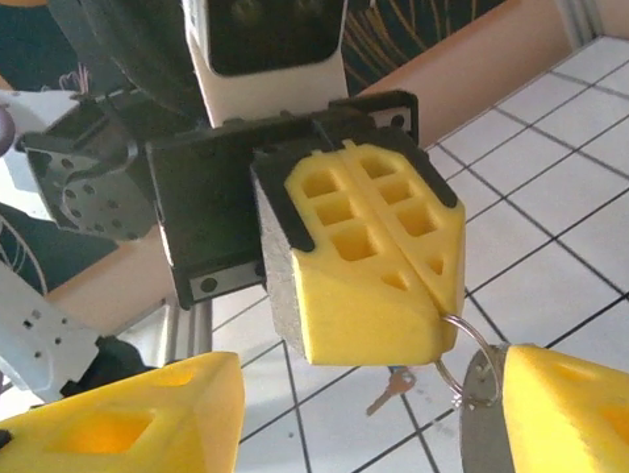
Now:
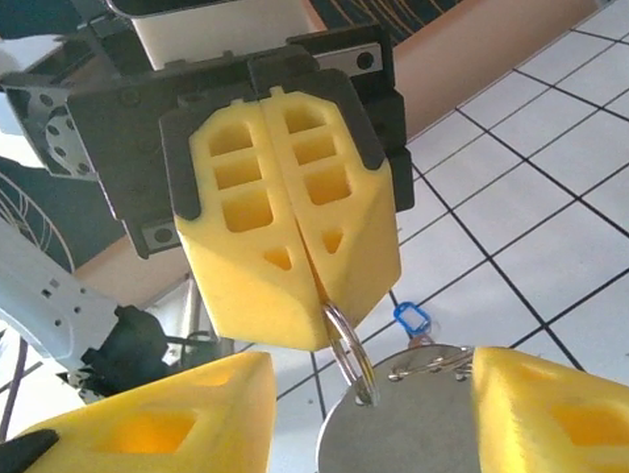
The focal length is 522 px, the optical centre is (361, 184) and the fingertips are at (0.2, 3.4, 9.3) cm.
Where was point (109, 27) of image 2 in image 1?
[128, 99]
